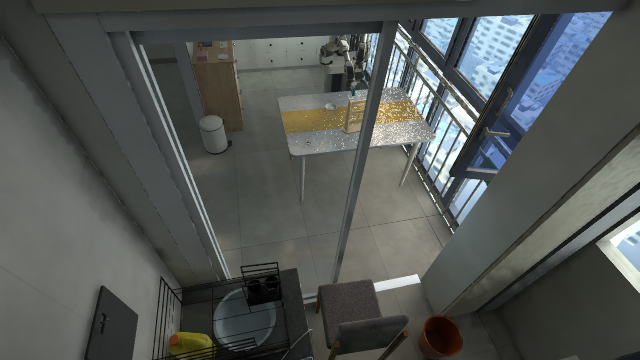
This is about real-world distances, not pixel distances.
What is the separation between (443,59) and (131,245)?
2703mm

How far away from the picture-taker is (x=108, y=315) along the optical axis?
930 mm

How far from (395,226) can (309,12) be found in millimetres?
2494

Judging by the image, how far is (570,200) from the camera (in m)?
1.293

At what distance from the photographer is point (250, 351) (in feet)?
4.642

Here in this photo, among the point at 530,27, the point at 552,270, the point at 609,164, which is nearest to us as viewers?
the point at 609,164

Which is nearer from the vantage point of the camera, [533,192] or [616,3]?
[616,3]

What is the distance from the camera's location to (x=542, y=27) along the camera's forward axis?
1.195 metres

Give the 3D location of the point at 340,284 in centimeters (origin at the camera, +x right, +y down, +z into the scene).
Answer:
(14.0, 71.4, 213.6)

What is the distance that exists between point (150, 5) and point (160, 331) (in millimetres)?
1236

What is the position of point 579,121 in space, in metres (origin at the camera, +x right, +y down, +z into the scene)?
(0.984, -0.222, 1.185)

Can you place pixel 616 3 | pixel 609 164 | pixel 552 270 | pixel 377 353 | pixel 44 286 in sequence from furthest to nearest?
1. pixel 377 353
2. pixel 552 270
3. pixel 609 164
4. pixel 616 3
5. pixel 44 286

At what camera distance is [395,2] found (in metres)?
0.807

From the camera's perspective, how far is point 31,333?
656mm

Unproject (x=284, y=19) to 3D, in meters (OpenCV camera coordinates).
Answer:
(-0.090, -0.407, 0.792)

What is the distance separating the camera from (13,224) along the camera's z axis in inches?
25.52

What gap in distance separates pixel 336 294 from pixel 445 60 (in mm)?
2140

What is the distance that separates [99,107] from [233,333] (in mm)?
1235

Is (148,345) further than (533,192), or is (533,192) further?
(533,192)

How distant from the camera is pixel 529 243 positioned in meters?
1.581

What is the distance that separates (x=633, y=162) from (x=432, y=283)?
158.8 centimetres

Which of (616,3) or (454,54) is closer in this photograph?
(616,3)

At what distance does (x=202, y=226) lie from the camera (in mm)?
1382
